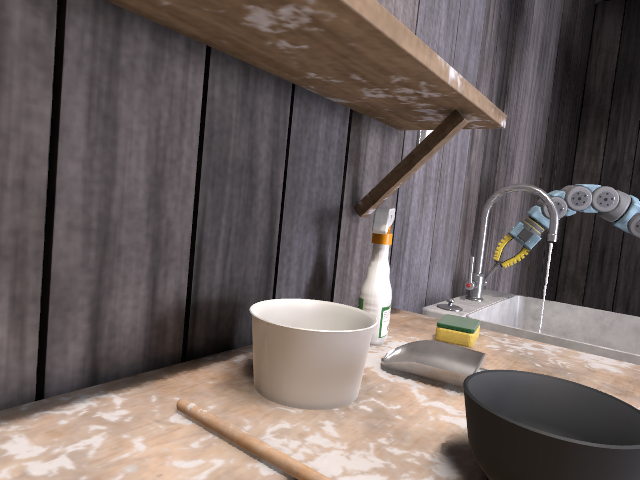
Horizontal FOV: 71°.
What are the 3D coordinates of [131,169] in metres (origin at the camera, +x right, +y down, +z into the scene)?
(-0.207, -0.077, 0.496)

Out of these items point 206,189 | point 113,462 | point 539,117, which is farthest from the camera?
point 539,117

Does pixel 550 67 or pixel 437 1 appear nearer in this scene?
pixel 437 1

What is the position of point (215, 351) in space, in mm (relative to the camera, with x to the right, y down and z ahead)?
(-145, 155, 629)

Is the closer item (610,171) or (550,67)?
(550,67)

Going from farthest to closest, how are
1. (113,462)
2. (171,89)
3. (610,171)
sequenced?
(610,171) → (171,89) → (113,462)

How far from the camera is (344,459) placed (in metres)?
0.388

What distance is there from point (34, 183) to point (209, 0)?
236 mm

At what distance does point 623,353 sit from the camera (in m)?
0.928

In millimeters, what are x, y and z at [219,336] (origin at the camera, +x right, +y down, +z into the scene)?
(-140, 135, 632)

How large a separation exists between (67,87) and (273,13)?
210mm

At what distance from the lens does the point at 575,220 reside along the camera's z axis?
9.916 ft

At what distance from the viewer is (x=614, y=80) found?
2.910 m

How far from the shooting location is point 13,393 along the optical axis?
0.429 metres

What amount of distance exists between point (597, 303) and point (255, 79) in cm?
306.4

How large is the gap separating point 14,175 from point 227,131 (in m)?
0.259

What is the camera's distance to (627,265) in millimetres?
2855

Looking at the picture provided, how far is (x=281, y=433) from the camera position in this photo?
1.383 feet

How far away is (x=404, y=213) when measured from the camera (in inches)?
41.45

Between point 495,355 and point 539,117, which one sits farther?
point 539,117

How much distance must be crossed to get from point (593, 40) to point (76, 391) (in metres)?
3.540

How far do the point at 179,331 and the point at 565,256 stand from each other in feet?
10.129

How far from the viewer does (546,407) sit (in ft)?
1.385
